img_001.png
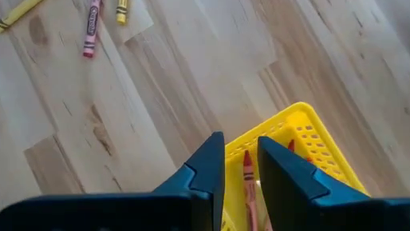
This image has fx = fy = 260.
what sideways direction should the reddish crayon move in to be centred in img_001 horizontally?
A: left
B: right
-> B
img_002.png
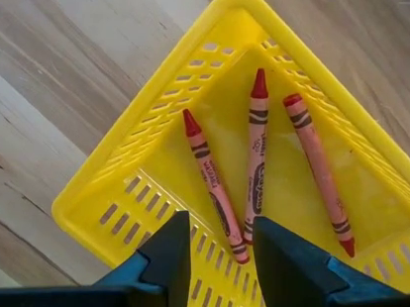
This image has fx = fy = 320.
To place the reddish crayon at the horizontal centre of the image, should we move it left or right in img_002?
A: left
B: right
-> A
